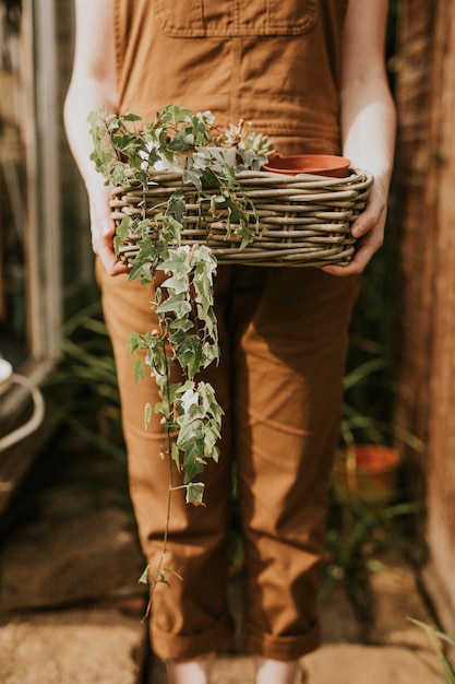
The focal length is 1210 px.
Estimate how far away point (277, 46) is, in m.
1.89
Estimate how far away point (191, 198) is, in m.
1.70
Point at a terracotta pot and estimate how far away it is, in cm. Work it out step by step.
Location: (310, 165)
Edge pixels: (264, 165), (349, 166)
Span in pixels = sqrt((349 - 264)^2 + (166 - 165)^2) = 85 px
Real span: about 12.9 cm
Distance = focal length * real span / span in pixels = 1210 * 12.9 / 85 = 183.6 cm
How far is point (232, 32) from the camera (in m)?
1.88
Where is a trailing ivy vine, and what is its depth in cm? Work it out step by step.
Location: (180, 271)
Edge pixels: (150, 603), (171, 105)
Span in pixels = sqrt((171 - 150)^2 + (603 - 105)^2) = 498 px
Real span: about 70.5 cm
Distance = focal length * real span / span in pixels = 1210 * 70.5 / 498 = 171.3 cm
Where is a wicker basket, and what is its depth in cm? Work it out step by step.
Location: (279, 213)
Edge pixels: (114, 213), (354, 217)
Span in pixels = sqrt((354 - 114)^2 + (217 - 213)^2) = 240 px
Real span: about 34.2 cm
Distance = focal length * real span / span in pixels = 1210 * 34.2 / 240 = 172.4 cm
